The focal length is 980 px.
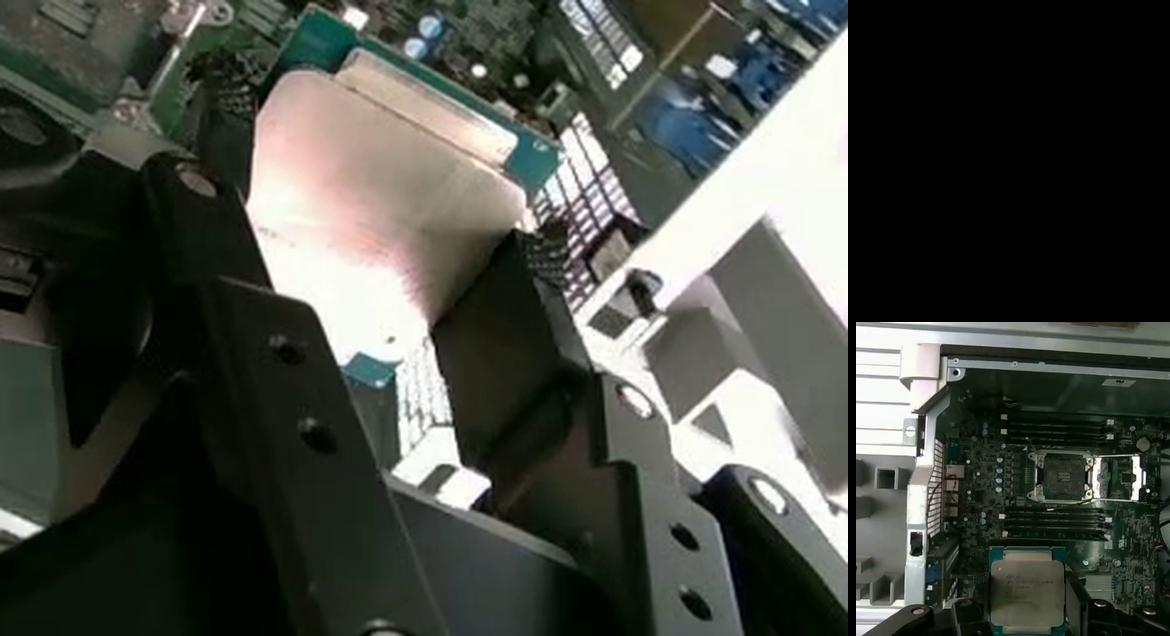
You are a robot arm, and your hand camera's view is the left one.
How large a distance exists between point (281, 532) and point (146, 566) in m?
0.010

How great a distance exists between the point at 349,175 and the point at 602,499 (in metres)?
0.061

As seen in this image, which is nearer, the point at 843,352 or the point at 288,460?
the point at 288,460

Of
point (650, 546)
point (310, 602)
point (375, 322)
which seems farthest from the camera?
point (375, 322)

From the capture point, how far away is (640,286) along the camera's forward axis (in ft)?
0.774

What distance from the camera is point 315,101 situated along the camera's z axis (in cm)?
13.2

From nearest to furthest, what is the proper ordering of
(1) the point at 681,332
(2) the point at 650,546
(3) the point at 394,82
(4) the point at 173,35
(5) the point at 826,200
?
(2) the point at 650,546 → (3) the point at 394,82 → (4) the point at 173,35 → (5) the point at 826,200 → (1) the point at 681,332

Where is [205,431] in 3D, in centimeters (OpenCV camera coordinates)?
(-1.8, 0.9, 8.1)

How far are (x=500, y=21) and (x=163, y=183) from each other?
0.877 feet

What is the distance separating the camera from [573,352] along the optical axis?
13.1 centimetres

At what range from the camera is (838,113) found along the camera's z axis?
21.4cm

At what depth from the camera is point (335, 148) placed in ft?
0.448

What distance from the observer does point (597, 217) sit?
0.284 m

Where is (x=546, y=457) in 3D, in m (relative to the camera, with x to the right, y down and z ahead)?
(0.015, 0.017, 0.124)

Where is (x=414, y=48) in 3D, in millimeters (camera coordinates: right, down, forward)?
(-4, -96, 343)

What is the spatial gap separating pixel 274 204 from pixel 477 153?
3.0 centimetres

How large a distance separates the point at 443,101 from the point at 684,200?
103 millimetres

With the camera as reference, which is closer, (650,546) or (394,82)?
(650,546)

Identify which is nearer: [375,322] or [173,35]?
[375,322]

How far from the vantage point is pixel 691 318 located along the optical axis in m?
0.444

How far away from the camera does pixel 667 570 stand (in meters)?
0.091

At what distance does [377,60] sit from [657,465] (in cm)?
6.4

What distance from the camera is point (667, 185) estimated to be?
0.256m
